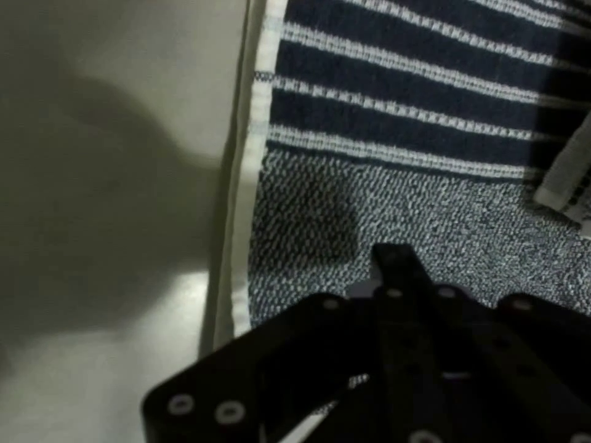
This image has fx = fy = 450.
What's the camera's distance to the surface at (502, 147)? 22.1 centimetres
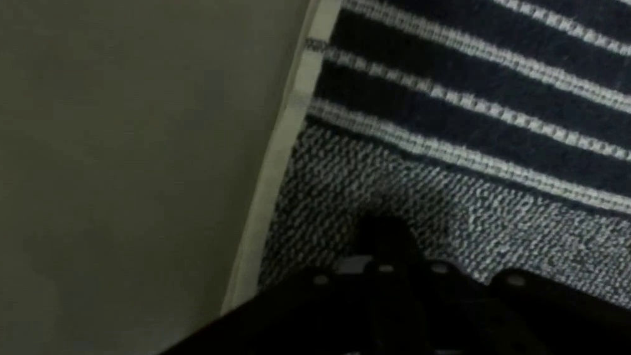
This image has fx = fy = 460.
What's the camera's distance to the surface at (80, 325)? 15.3 centimetres
